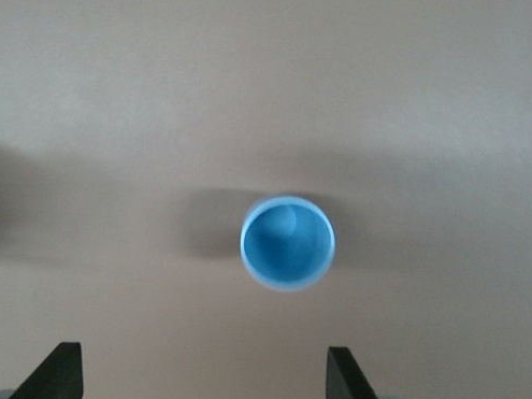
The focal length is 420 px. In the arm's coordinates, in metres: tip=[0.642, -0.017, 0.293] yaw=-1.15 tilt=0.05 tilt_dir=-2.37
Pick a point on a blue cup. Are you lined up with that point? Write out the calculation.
Blue cup: at (288, 237)
Where the gripper would land: (217, 234)
Offset right in the picture ≈ 0.076 m
Offset up in the picture ≈ -0.004 m
Picture right, in the arm's axes = (cos(yaw), sin(yaw)) = (cos(-1.15), sin(-1.15)) = (0.408, -0.913)
Picture up, in the arm's axes = (-sin(yaw), cos(yaw)) = (0.913, 0.408)
Move = offset right · picture right + offset up · picture up = 0.076 · (0.408, -0.913) + (-0.004) · (0.913, 0.408) = (0.027, -0.071) m
New position = tip + move = (0.642, -0.017) + (0.027, -0.071) = (0.669, -0.088) m
Length of the move = √(0.027² + (-0.071)²) = 0.076 m
Lined up (within 0.02 m)? 0.076 ≥ 0.02, so no
